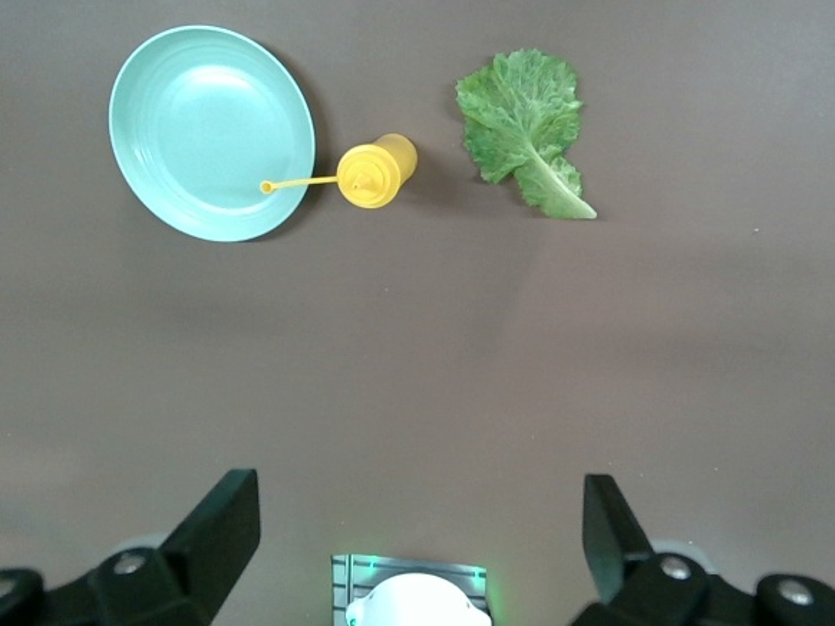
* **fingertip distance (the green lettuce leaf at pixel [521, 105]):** 16.4 inches
